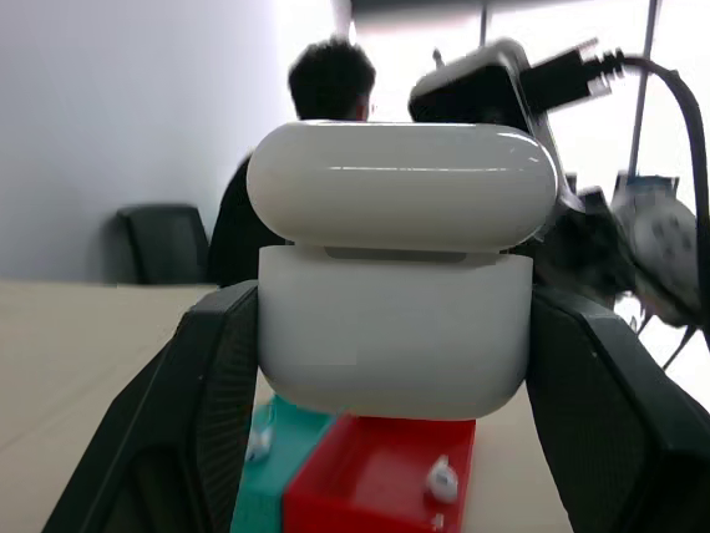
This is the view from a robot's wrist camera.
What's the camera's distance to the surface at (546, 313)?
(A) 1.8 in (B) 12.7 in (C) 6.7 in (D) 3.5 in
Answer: D
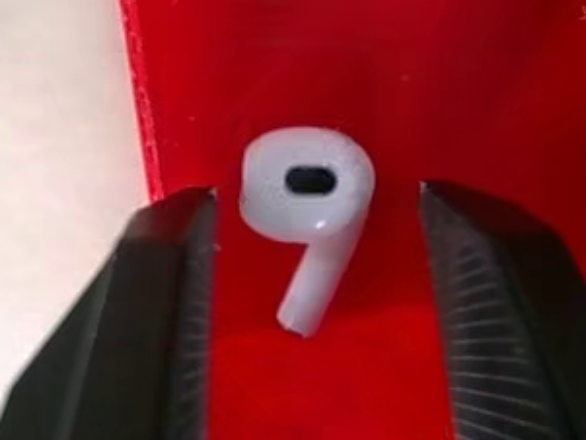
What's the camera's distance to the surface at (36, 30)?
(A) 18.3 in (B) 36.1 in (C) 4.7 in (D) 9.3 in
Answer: C
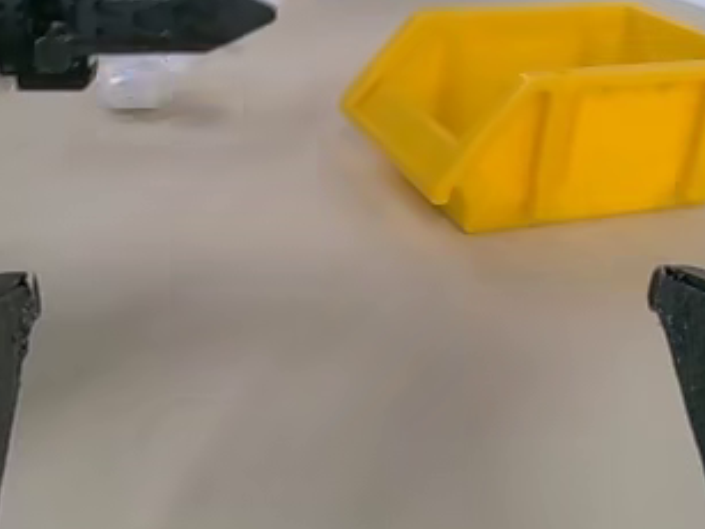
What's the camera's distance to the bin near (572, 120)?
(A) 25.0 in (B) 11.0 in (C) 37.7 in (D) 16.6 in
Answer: D
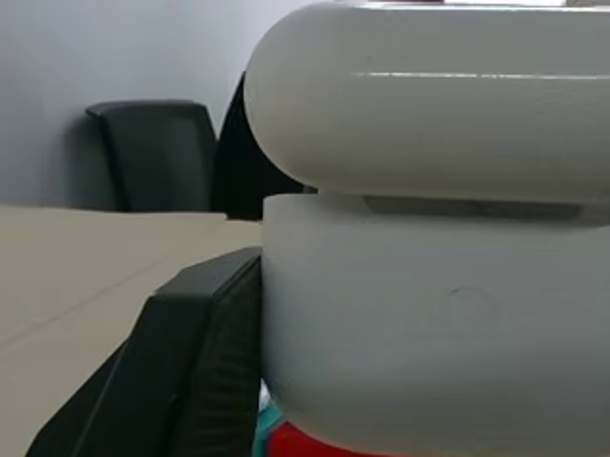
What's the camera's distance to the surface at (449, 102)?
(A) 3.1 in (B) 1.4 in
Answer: A
